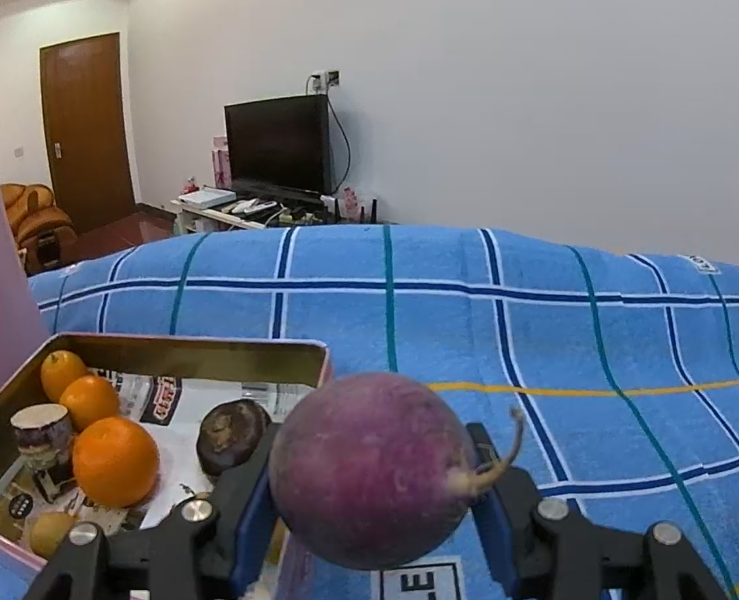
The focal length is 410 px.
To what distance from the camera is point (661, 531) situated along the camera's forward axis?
0.059 meters

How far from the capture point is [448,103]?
1296 millimetres

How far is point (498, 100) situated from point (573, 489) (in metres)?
1.300

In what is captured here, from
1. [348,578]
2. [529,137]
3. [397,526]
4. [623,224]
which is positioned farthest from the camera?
[529,137]

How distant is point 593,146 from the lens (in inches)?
40.15

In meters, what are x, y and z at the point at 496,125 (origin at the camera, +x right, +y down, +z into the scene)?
(0.418, -0.590, 1.212)

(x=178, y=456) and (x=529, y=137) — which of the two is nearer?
(x=178, y=456)

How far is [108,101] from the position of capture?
3130 millimetres

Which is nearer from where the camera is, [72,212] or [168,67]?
[168,67]

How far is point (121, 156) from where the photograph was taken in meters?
3.457

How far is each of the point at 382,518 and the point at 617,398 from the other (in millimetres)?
225

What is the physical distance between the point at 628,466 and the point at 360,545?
18.2 centimetres

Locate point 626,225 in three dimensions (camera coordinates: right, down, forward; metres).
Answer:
(0.776, -0.242, 1.030)

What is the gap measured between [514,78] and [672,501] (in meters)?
1.299

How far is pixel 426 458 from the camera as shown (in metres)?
0.077

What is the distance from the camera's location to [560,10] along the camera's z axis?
2.939 ft

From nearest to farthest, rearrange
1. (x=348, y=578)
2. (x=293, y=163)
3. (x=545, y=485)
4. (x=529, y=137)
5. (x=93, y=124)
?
(x=348, y=578), (x=545, y=485), (x=529, y=137), (x=293, y=163), (x=93, y=124)

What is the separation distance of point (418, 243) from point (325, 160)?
4.751ft

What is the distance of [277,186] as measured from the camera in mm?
1876

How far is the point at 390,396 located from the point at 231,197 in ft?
7.133

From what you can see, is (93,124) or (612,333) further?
(93,124)

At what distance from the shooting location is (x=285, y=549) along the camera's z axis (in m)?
0.105

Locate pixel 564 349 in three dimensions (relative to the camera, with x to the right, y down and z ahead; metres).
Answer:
(0.140, 0.033, 0.263)
